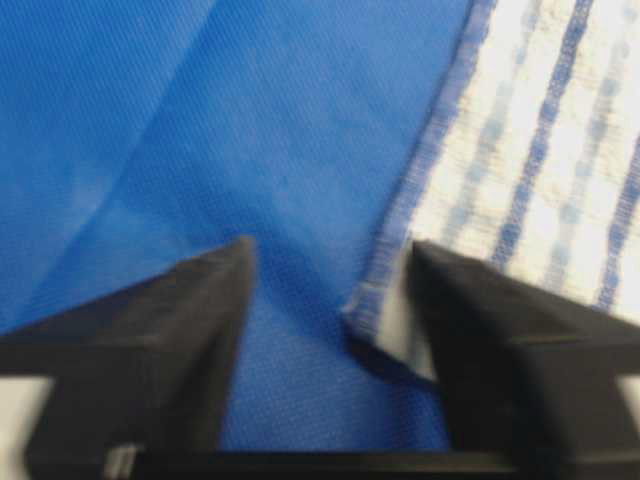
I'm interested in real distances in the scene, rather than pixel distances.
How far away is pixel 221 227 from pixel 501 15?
98 mm

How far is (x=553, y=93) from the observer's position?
0.173 meters

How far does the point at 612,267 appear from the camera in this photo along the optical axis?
6.36 inches

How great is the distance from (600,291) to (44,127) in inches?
5.79

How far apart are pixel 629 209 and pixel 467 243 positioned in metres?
0.044

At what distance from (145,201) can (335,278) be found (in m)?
0.052

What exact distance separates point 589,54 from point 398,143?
0.061 metres

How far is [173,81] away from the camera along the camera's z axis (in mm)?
167

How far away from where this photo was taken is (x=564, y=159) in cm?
16.9

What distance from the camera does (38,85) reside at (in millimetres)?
164

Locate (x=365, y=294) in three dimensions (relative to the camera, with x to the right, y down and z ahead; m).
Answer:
(0.014, 0.014, 0.155)

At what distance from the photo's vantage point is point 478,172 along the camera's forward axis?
0.167 m

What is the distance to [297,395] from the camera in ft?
0.493

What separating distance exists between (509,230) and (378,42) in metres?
0.061

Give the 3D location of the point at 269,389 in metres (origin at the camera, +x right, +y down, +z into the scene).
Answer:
(-0.009, 0.036, 0.151)

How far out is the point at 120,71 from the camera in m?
0.166

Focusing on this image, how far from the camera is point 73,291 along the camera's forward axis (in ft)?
0.515

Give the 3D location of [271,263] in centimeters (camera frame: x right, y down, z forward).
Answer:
(-0.9, 0.7, 15.7)
